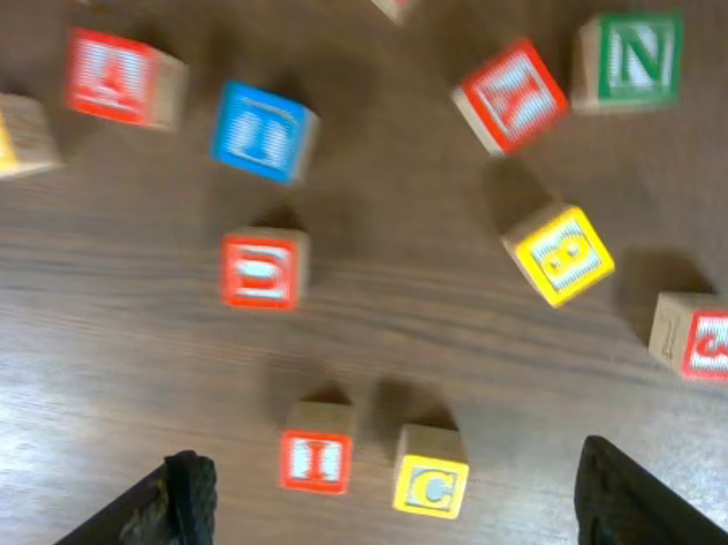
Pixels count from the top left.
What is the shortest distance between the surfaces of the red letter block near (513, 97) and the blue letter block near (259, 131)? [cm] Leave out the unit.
5.4
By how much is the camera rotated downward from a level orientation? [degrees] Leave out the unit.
77
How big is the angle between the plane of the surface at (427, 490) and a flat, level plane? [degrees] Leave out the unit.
1
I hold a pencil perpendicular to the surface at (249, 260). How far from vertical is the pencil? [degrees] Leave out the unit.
2
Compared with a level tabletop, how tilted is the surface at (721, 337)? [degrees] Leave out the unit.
1
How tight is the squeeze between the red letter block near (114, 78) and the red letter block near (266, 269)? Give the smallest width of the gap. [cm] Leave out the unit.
5.3
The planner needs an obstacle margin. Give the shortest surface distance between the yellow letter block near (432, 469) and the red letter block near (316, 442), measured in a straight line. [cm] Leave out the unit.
2.1
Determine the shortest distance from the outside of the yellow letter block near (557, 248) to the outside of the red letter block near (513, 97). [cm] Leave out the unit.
2.9
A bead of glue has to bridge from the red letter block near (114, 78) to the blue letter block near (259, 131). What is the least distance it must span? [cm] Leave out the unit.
2.6
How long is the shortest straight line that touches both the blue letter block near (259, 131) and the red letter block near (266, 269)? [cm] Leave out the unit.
2.0
